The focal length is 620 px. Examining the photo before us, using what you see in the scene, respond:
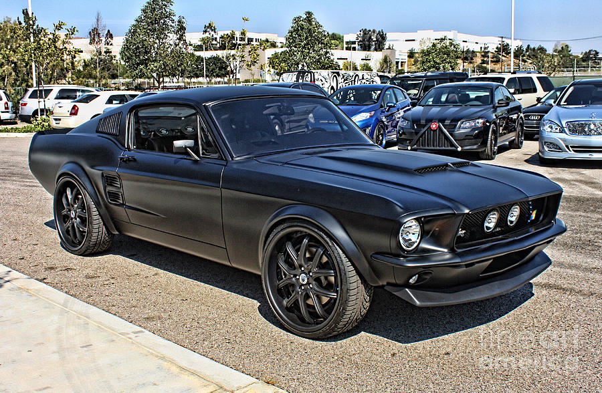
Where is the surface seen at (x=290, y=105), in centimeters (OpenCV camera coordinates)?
(-9, -75, 511)

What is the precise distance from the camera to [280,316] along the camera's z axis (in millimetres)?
4086

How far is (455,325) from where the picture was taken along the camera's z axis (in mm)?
4168

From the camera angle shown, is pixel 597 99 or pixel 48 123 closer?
pixel 597 99

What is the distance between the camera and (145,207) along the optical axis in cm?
514

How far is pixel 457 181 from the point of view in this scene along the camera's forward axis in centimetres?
407

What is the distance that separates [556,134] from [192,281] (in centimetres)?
863

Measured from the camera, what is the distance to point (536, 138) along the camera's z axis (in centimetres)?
1753

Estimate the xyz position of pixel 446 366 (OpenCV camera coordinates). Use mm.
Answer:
(835, 977, 3549)

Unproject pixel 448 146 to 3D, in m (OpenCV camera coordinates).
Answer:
(2.99, -1.01, 12.52)

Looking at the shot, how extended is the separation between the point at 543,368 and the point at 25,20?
2657 cm

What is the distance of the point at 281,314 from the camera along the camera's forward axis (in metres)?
4.08

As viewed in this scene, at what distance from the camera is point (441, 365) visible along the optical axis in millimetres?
3561

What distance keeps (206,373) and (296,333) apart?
805mm

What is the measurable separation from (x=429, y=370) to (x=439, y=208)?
921 mm

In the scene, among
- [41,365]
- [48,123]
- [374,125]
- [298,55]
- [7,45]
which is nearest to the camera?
[41,365]

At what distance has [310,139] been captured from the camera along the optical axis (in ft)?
16.3

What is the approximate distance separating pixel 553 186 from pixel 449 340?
1374mm

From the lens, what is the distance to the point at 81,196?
5.86 meters

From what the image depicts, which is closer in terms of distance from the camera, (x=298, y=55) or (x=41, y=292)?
(x=41, y=292)

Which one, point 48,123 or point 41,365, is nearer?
point 41,365

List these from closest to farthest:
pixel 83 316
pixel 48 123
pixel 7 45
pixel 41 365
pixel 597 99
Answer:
pixel 41 365
pixel 83 316
pixel 597 99
pixel 48 123
pixel 7 45

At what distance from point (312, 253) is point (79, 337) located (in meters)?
1.53
